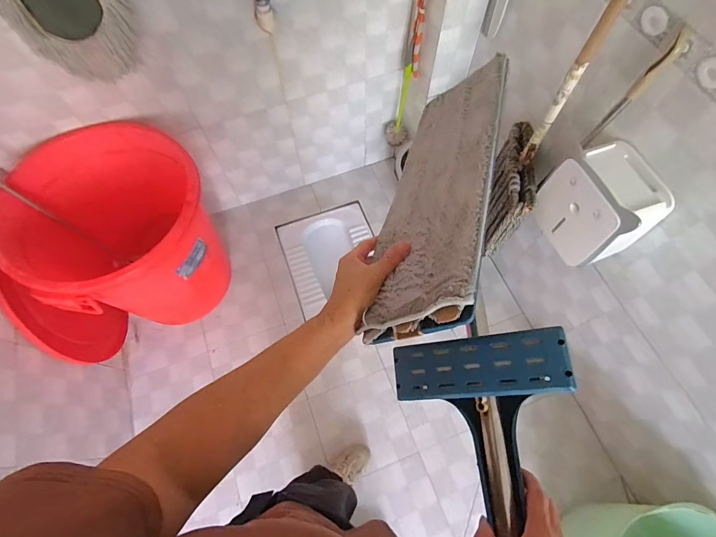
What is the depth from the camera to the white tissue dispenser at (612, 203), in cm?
83.1
